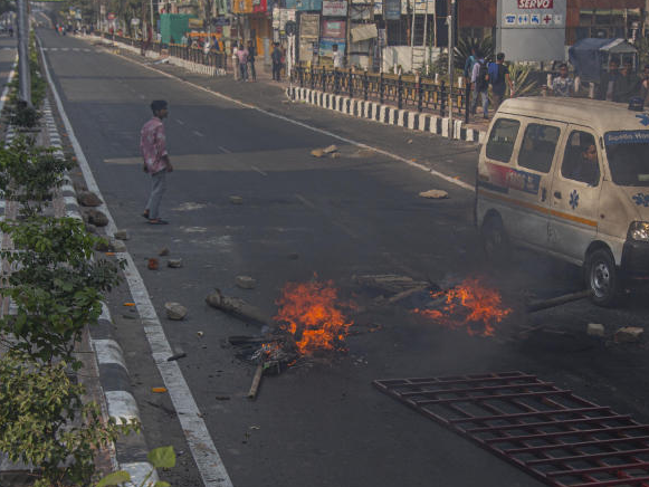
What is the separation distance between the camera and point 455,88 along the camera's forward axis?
28.2 meters

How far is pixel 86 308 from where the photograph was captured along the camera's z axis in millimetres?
5494

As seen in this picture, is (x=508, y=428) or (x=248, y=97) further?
(x=248, y=97)

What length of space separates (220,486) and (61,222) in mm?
1926

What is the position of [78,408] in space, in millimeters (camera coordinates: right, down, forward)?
(-1316, 882, 5161)

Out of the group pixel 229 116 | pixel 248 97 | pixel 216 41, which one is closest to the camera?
pixel 229 116

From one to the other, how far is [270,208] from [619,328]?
7.78 metres

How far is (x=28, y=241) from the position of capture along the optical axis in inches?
235

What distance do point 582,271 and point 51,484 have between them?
7342mm

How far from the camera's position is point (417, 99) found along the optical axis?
32635 millimetres

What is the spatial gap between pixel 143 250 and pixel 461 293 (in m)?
4.66

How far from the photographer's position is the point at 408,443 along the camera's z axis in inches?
261

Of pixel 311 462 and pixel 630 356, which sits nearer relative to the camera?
pixel 311 462

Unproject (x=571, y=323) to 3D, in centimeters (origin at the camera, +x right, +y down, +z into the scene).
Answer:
(246, 80, 975)

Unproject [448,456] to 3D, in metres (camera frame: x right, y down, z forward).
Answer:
(0.83, 1.42, 6.47)

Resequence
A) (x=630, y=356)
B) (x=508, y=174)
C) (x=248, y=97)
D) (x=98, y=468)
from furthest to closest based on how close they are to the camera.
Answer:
(x=248, y=97)
(x=508, y=174)
(x=630, y=356)
(x=98, y=468)

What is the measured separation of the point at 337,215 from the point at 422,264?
356 cm

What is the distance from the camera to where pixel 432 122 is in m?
27.8

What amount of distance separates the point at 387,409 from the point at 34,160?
6689 millimetres

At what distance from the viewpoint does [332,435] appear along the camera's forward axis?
6776 mm

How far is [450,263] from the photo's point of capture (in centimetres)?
1228

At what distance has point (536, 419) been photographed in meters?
7.13

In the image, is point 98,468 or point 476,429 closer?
point 98,468
